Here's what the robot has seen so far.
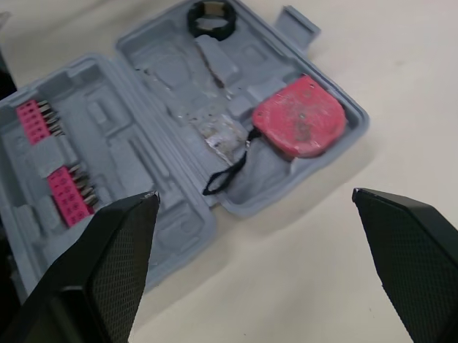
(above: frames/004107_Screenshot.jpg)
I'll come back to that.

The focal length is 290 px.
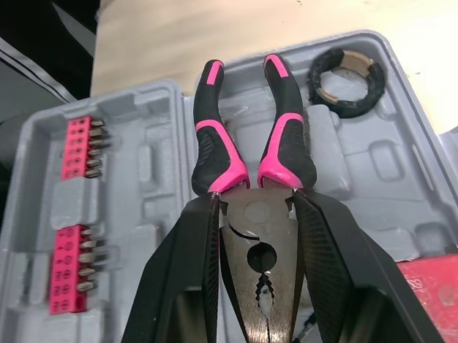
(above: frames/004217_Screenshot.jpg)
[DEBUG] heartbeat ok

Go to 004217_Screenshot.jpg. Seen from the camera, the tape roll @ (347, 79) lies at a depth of 179 millimetres.
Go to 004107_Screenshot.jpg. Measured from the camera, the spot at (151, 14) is 301 millimetres away.
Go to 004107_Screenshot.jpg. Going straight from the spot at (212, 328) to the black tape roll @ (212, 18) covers 261 millimetres.
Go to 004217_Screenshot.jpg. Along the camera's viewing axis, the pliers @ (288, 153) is 113 millimetres out.
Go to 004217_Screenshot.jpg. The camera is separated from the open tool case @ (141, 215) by 173 millimetres.
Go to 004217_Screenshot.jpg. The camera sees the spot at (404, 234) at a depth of 132 millimetres.
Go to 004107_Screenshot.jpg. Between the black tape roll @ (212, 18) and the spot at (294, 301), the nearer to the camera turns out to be the spot at (294, 301).
